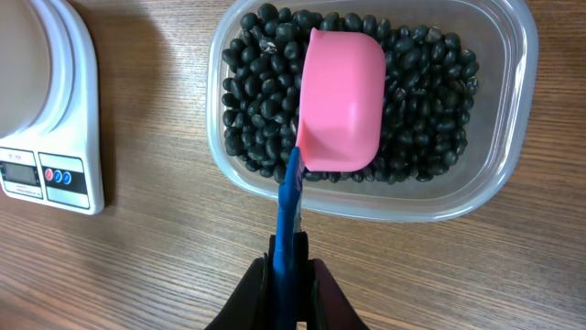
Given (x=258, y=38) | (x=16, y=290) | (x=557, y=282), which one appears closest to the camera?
(x=258, y=38)

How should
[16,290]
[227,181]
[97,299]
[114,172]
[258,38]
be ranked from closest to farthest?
[258,38] → [227,181] → [114,172] → [97,299] → [16,290]

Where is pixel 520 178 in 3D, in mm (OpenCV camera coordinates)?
(149, 9, 189)

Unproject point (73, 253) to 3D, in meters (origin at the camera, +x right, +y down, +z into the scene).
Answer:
(-0.254, 0.104, 0.345)

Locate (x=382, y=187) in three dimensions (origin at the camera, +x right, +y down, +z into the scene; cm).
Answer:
(5.6, 1.4, 18.0)

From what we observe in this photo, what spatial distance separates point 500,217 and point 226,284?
0.228 metres

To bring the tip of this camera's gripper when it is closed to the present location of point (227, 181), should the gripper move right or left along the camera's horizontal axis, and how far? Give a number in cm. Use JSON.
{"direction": "left", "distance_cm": 5.5}

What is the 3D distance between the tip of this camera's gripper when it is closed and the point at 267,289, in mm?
16

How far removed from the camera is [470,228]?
0.664 feet

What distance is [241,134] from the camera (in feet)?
0.572

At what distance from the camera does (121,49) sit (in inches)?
11.22

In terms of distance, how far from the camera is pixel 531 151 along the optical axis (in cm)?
18.6

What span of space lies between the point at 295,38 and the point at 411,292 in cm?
19.6

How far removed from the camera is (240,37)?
16.7 centimetres

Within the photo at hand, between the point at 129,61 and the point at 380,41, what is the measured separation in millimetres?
237

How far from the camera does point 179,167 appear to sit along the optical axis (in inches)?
10.95

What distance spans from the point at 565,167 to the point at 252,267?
207 millimetres

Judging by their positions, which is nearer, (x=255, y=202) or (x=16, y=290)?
(x=255, y=202)

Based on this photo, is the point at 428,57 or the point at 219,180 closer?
the point at 428,57

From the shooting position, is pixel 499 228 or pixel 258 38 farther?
pixel 499 228

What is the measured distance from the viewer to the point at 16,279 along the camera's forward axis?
390mm

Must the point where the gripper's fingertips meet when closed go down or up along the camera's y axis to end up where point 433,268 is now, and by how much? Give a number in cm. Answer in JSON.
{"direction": "down", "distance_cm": 4.0}

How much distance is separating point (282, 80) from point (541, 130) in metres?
0.164

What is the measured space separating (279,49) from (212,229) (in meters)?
0.178

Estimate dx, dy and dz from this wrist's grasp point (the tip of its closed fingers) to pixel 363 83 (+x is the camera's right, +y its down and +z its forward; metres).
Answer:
(0.033, -0.072, 0.040)

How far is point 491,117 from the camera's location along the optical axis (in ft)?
0.468

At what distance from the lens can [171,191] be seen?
28.5cm
